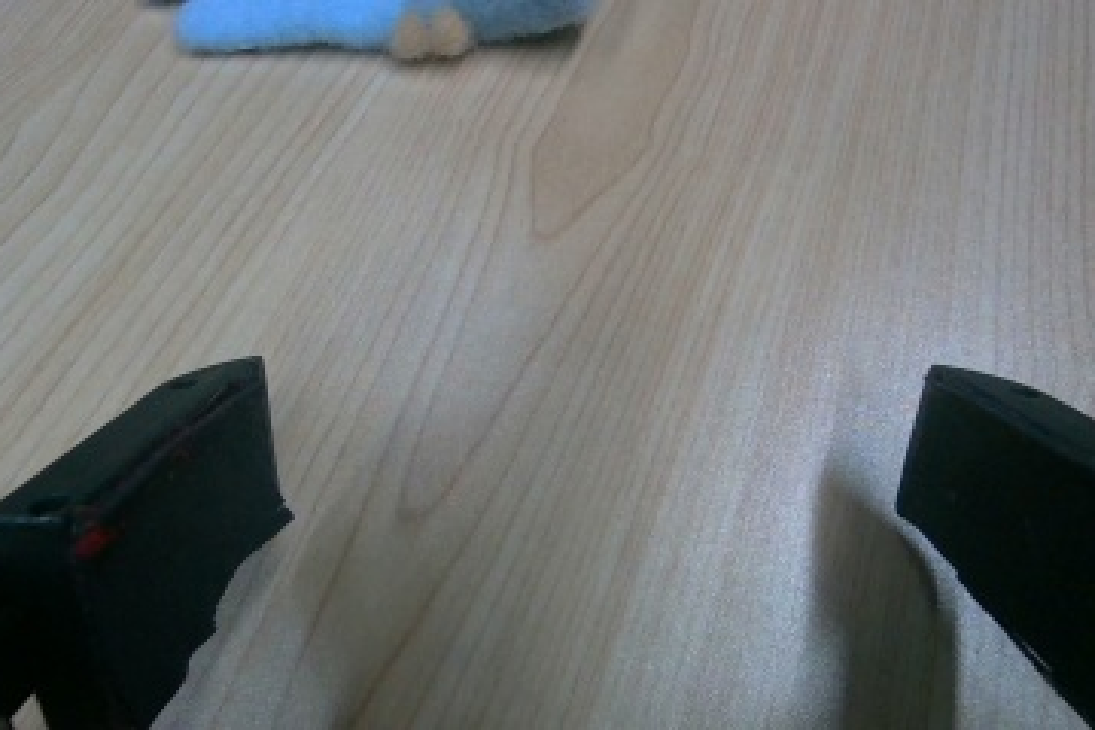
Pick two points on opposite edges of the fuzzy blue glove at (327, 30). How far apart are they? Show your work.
Physical size ≈ 9.2 cm
Endpoints: (177, 30), (549, 30)
Size in the image = 549 - 177 = 372 px
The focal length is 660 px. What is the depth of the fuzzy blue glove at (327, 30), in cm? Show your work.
Distance from the camera = focal length · physical size / size in the image = 660 · 9.2 / 372 = 16.3 cm
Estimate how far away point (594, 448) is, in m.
0.108
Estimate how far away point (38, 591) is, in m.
0.055
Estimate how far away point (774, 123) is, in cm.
14.0
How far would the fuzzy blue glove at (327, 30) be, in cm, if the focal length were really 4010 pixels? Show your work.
Distance from the camera = focal length · physical size / size in the image = 4010 · 9.2 / 372 = 99.2 cm
